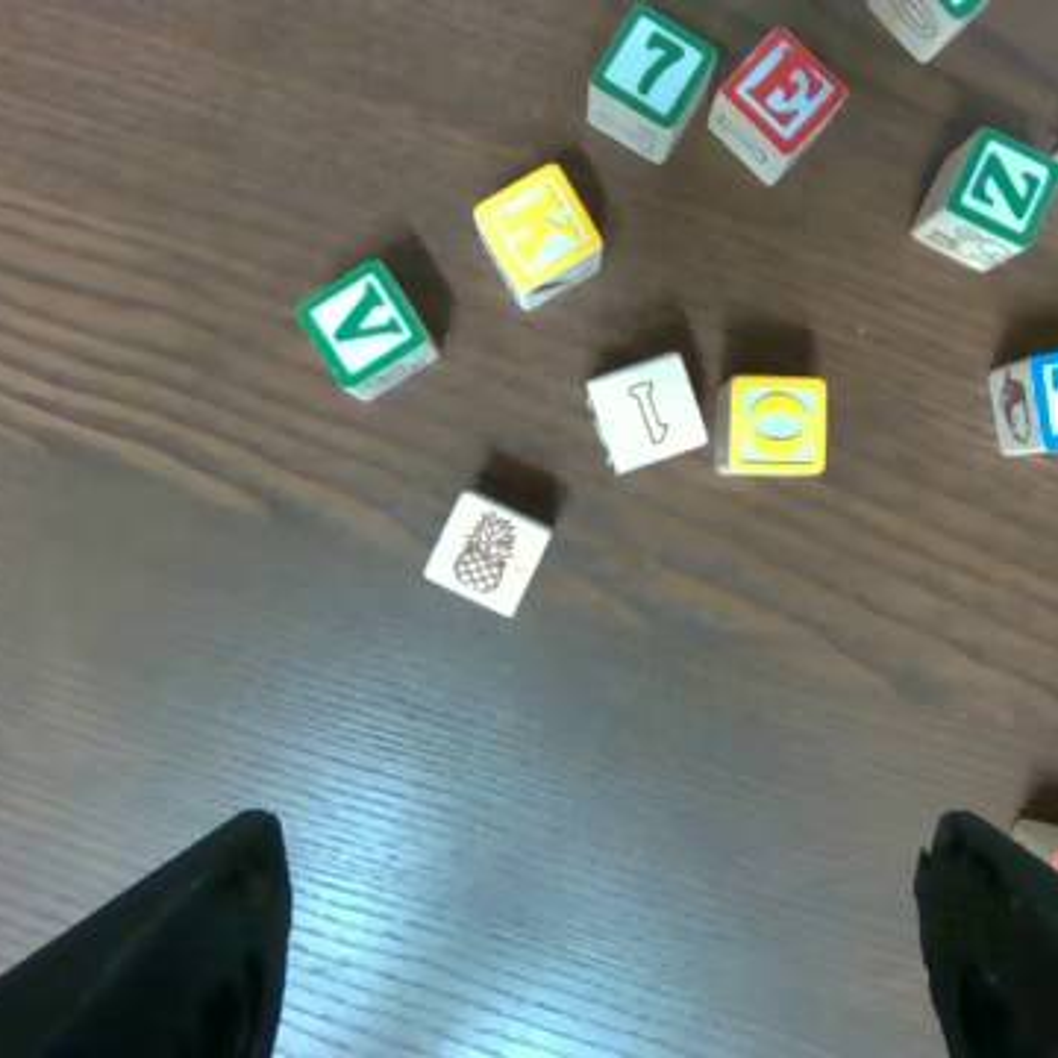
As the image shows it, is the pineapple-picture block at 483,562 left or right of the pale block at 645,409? left
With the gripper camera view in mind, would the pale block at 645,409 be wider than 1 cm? yes
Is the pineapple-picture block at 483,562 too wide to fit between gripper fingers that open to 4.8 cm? no
